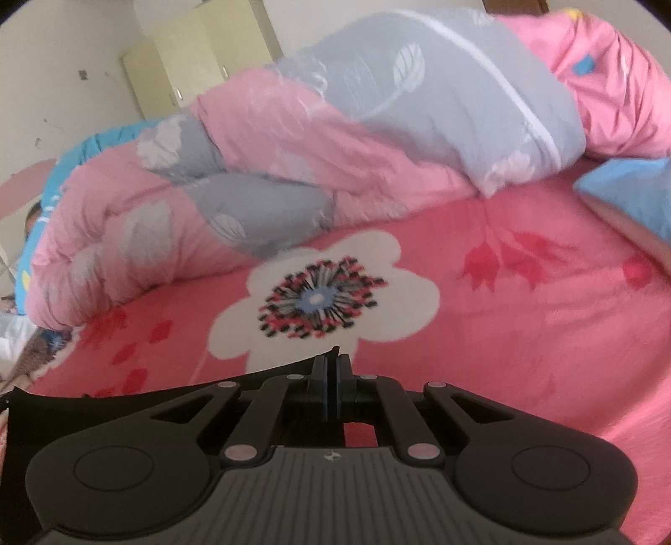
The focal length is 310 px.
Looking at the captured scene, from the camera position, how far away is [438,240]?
1.088ft

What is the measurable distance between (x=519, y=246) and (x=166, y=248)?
42.5 centimetres

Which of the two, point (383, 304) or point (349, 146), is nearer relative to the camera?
point (383, 304)

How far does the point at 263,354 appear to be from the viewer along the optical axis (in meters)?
0.28

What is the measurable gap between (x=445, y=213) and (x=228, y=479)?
1.243 ft

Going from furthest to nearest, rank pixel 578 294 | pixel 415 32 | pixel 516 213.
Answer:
pixel 516 213 > pixel 415 32 > pixel 578 294

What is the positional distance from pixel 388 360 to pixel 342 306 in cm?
8.5

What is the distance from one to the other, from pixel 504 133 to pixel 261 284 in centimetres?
33.8

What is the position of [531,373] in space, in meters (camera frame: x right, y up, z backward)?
(0.131, -0.056, -0.172)

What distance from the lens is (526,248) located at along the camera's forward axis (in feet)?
0.90

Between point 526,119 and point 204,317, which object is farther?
point 204,317

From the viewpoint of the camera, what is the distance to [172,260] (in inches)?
15.38

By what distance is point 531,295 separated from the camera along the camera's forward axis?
0.23 metres

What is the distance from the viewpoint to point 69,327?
1.523ft

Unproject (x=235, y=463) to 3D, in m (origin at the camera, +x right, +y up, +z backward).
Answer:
(-0.019, -0.035, -0.054)

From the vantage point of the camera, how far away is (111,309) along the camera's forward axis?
1.545 ft

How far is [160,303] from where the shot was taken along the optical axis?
432 millimetres

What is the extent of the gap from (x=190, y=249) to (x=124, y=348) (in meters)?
0.17

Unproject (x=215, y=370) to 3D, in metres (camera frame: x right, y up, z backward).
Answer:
(-0.113, -0.079, -0.282)

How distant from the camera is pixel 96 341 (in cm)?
41.8

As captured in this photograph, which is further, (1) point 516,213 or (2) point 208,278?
(2) point 208,278

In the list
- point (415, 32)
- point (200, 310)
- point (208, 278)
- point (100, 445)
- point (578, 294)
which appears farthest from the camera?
point (208, 278)

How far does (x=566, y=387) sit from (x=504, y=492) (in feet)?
0.54
